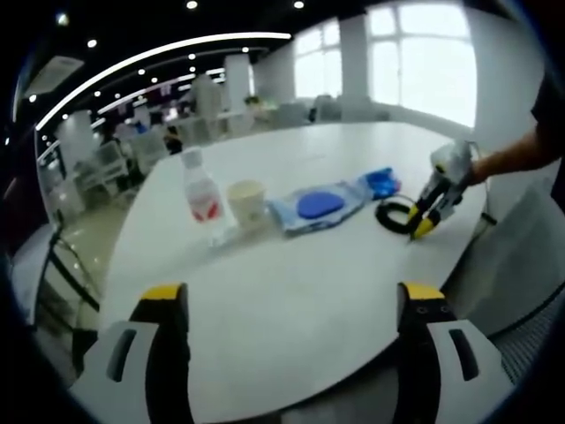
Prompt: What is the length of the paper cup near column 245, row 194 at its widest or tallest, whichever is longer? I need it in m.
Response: 0.094 meters

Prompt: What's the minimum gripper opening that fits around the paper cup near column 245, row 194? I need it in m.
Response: 0.060 meters

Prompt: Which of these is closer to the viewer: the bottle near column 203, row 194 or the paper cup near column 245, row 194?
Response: the bottle

